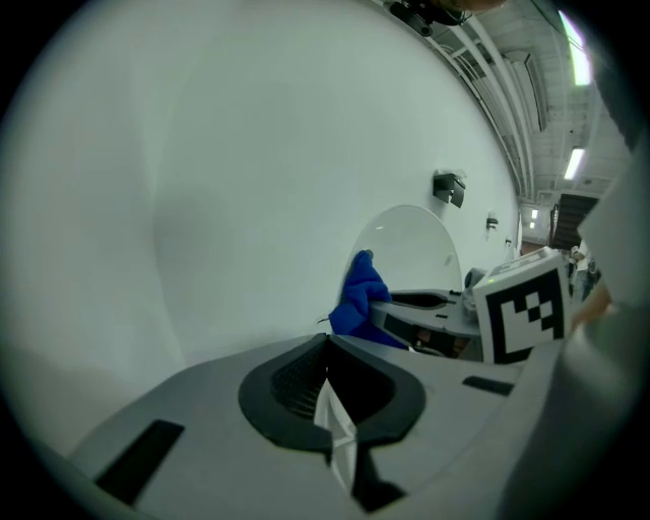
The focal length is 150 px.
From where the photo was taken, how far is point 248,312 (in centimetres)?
43.3

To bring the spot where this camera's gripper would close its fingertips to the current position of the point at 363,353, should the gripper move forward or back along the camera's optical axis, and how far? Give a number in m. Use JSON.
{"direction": "back", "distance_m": 0.033}

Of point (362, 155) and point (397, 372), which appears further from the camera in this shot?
point (362, 155)

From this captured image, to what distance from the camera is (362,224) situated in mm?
514

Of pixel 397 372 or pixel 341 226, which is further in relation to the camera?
pixel 341 226

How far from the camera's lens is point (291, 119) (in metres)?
0.350

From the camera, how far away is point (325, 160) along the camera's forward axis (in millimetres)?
417

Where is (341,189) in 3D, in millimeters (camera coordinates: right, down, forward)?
(52, -223, 458)

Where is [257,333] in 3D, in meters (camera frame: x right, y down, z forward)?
(-0.224, 0.245, 0.457)

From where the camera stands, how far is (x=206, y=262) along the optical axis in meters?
0.357

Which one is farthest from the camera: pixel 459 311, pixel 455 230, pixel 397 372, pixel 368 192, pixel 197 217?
pixel 455 230

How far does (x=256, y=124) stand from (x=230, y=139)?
3.32 inches

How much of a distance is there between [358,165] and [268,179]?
29.3 cm

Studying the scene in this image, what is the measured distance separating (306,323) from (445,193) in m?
0.837

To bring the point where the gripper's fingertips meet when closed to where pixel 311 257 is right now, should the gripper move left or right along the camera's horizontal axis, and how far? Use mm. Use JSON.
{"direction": "left", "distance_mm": 51}

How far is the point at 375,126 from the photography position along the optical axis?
44.5cm

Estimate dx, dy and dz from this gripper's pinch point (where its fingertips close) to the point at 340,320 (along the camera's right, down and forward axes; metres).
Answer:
(0.009, 0.014, 0.055)

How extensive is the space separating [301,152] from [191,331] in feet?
2.114

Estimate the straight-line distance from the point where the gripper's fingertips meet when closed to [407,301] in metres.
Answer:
0.122

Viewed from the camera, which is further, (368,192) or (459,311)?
(368,192)

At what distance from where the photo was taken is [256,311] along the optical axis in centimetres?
44.2

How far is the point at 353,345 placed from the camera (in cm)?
8.9

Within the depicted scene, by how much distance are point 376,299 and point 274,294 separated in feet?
1.168

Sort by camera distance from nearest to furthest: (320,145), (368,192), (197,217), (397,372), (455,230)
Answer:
(397,372)
(197,217)
(320,145)
(368,192)
(455,230)

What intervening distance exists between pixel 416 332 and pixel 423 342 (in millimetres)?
12

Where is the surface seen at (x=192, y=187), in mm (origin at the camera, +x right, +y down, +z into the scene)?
(-341, -187, 300)

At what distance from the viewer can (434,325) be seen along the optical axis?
0.106 metres
